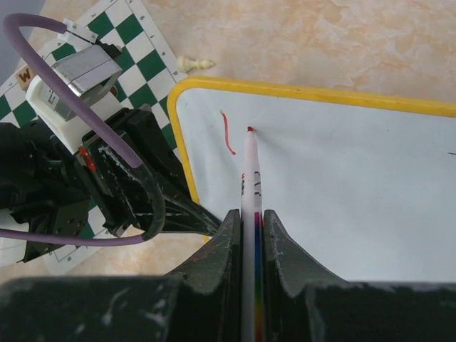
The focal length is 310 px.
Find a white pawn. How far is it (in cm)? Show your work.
Position in the image: (187, 64)
Endpoints: (178, 64), (213, 64)
Size in pixels = 213 - 178 = 35 px
Actual size ~ 5.1 cm
Distance = focal length * actual size / size in pixels = 310 * 5.1 / 35 = 45.2 cm
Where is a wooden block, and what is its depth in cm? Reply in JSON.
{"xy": [23, 76], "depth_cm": 46.7}
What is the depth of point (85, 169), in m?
0.233
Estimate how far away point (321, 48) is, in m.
0.402
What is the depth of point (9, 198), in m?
0.262
